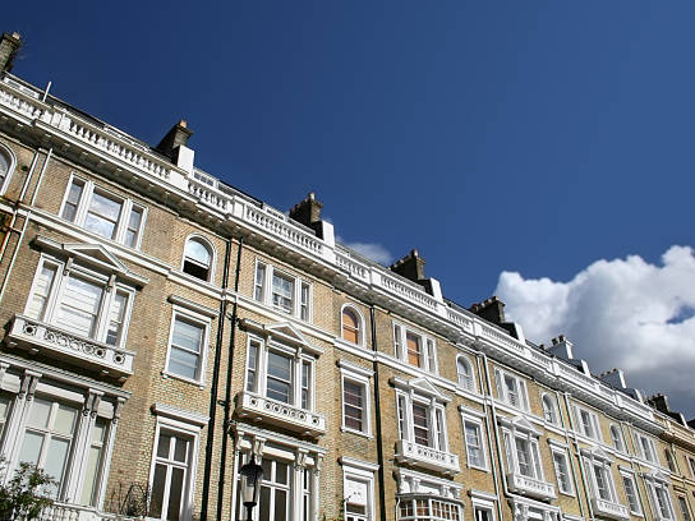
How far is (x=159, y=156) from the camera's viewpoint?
23330 mm

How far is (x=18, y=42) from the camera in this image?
71.9ft

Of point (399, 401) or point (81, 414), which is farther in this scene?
point (399, 401)

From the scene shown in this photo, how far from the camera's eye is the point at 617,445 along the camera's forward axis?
128 feet

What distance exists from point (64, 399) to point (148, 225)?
21.9 ft

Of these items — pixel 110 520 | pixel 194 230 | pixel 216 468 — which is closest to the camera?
pixel 110 520

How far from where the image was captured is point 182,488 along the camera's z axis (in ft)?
59.6

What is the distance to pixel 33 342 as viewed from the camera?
1644 cm

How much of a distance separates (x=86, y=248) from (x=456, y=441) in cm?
1679

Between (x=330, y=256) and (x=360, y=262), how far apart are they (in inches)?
99.3

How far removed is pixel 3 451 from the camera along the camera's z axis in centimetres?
1522

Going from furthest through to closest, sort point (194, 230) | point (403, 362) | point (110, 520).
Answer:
1. point (403, 362)
2. point (194, 230)
3. point (110, 520)

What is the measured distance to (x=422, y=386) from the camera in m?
27.1

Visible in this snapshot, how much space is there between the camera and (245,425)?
20056 millimetres

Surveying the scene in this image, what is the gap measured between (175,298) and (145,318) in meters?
1.44

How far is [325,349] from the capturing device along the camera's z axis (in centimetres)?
2408

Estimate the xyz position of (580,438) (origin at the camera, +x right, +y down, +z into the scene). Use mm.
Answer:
(12570, 9610, 34837)

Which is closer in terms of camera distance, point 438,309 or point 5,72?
point 5,72

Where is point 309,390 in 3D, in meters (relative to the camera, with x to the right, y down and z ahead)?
(-1.33, 4.56, 22.70)

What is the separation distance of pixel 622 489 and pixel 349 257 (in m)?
21.6

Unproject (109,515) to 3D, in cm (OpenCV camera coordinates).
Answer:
(-591, 632, 1600)

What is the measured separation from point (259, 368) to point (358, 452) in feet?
16.3
